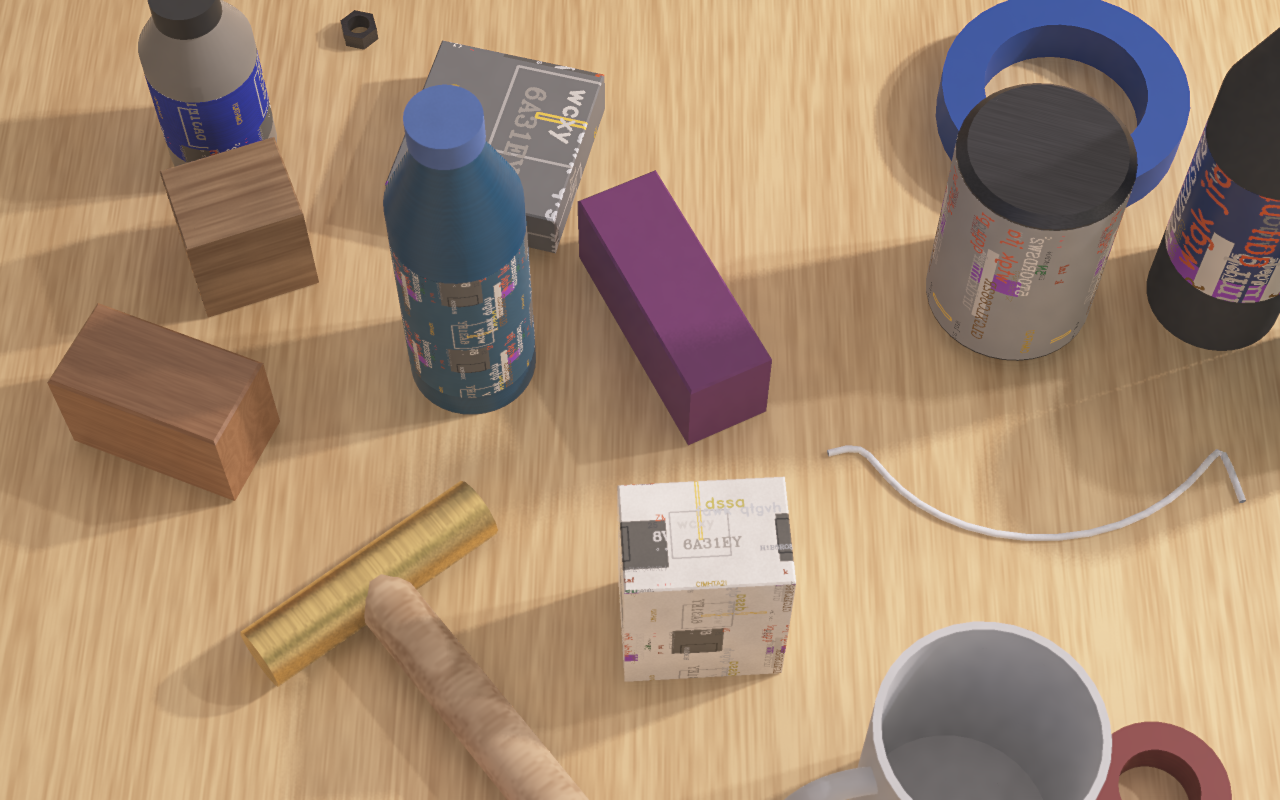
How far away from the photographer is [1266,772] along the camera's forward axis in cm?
84.6

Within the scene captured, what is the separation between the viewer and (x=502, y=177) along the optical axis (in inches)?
32.18

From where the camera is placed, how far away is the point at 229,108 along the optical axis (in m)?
0.941

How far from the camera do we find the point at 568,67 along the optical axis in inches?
38.88

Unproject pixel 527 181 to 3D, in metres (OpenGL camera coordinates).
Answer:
(-0.051, 0.098, -0.955)

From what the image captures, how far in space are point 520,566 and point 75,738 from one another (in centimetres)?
19.2

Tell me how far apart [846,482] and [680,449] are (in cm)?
7.3

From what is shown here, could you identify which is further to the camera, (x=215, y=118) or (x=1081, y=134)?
(x=215, y=118)

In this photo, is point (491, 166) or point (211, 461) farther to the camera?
point (211, 461)

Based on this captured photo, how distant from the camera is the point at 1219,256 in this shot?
887mm

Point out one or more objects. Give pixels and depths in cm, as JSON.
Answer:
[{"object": "hammer", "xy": [416, 638], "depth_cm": 84.5}]

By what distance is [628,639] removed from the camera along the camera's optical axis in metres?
0.826

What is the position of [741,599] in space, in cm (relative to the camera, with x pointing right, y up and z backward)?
(3.8, -7.5, -80.0)

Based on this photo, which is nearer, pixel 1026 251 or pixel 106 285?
pixel 1026 251

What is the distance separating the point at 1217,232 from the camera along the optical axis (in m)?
0.877

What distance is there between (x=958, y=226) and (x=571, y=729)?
0.262 meters

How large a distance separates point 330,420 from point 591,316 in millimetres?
125

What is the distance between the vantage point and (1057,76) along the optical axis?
40.18 inches
